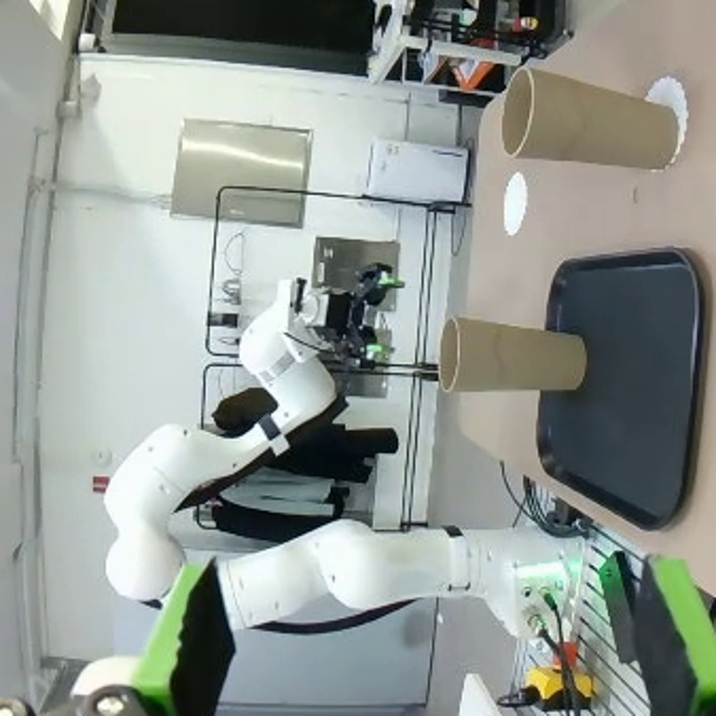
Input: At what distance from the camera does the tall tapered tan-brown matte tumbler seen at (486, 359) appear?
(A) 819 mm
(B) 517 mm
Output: (A)
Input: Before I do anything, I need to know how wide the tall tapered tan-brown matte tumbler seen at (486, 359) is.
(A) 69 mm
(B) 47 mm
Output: (A)
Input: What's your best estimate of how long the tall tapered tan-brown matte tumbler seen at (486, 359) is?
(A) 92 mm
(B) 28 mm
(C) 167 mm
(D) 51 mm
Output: (C)
